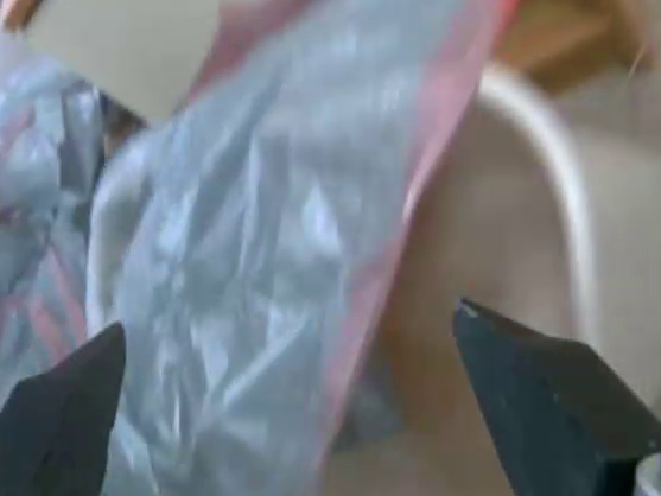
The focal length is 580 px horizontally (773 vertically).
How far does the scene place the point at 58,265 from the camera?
892 mm

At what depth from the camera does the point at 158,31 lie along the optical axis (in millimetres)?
501

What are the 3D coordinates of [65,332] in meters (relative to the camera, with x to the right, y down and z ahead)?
(-0.403, 0.096, 0.828)

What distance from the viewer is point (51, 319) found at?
0.833 metres

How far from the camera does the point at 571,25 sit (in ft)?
1.885

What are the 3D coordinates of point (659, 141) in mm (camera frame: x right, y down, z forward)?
(293, -71, 569)

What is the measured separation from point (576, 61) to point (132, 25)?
0.423 m

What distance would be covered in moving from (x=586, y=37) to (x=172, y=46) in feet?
1.249

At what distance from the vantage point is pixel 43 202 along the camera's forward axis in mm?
970

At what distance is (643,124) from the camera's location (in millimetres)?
583

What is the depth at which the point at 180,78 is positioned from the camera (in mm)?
551

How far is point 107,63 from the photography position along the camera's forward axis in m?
0.527

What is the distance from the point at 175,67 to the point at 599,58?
41.1cm

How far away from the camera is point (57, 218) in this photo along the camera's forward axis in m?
0.933

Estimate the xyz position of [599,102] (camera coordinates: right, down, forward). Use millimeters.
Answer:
(260, -106, 613)
